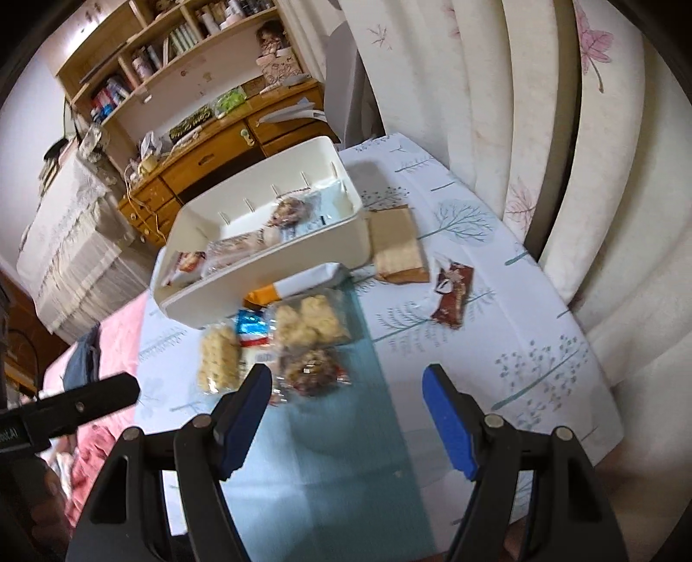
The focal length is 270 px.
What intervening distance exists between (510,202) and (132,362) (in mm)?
942

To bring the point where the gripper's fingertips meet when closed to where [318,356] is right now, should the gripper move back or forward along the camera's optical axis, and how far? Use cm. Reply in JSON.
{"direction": "forward", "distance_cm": 12.4}

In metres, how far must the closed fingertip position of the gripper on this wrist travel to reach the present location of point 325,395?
0.147

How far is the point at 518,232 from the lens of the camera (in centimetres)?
27.8

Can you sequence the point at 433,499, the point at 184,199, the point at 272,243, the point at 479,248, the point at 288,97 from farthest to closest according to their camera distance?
the point at 184,199 → the point at 288,97 → the point at 272,243 → the point at 479,248 → the point at 433,499

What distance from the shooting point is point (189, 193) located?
3.712 ft

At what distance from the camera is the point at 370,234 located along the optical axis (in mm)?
335

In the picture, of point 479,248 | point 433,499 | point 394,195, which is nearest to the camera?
point 433,499

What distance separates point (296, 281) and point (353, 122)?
0.489 m

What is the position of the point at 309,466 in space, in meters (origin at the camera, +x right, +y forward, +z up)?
(-0.037, 0.224, -0.168)

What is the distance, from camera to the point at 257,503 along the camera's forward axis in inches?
8.29

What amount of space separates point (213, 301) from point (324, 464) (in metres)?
0.233

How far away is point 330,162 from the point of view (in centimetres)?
42.4

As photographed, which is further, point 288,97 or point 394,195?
point 288,97

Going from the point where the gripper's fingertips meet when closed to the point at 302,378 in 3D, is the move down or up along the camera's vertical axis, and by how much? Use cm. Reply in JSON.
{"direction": "down", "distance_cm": 4.3}

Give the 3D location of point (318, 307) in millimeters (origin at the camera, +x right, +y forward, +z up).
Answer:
(-31, 279, -10)

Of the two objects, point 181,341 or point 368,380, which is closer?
point 368,380

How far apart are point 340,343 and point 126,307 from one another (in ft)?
2.998

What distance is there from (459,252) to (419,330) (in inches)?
4.47

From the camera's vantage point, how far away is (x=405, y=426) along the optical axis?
0.730 feet

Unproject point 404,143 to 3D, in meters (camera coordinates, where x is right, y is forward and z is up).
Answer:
(0.115, 0.462, 0.312)

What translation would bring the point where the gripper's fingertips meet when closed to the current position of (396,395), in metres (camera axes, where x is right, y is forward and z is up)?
(0.047, 0.111, -0.058)

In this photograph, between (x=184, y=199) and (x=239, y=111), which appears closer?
(x=239, y=111)

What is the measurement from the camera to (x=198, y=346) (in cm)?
34.4

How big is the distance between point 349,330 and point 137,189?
1326 mm

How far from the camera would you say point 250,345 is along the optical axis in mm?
303

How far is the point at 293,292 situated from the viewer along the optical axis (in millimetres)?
291
